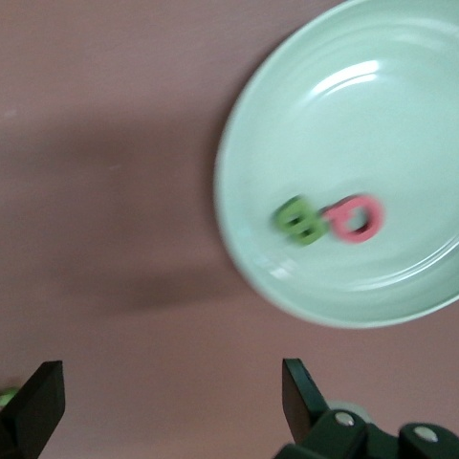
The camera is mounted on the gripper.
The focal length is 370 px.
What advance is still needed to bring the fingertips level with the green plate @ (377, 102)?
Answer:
0.072 m
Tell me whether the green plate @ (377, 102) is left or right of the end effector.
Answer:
right
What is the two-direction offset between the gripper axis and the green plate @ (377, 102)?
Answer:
right by 0.120 m, up by 0.129 m
